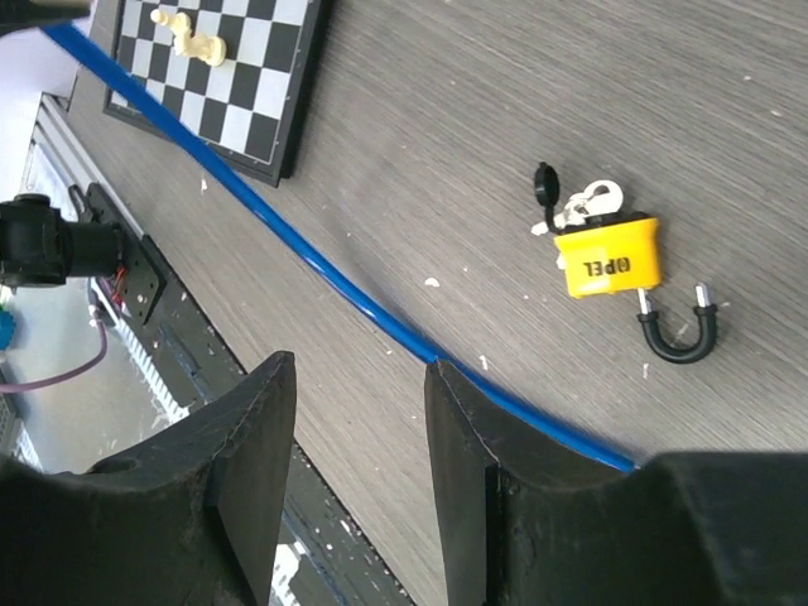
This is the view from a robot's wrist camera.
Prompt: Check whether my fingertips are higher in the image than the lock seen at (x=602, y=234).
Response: no

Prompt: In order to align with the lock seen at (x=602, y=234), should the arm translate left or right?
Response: right

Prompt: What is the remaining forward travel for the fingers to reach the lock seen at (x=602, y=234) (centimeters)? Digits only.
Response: 12.0

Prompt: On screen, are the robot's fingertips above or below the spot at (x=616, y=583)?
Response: above

